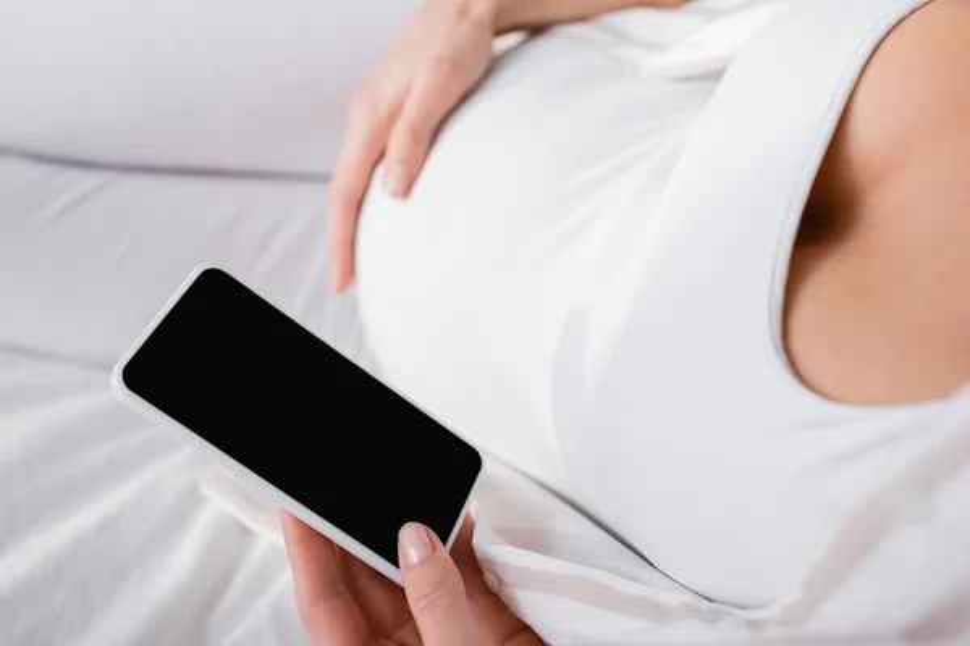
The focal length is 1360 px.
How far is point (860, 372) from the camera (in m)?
0.483
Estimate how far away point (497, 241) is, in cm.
58.4
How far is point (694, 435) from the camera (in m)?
0.506
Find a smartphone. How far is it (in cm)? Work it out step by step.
Position in the image: (296, 420)
Endpoints: (147, 327), (458, 524)
Apparent size = sqrt((458 - 147)^2 + (524 - 327)^2) = 368 px
Physical size: about 14.5 cm
Distance from the camera = focal length * physical size / apparent size = 1360 * 14.5 / 368 = 53.6 cm
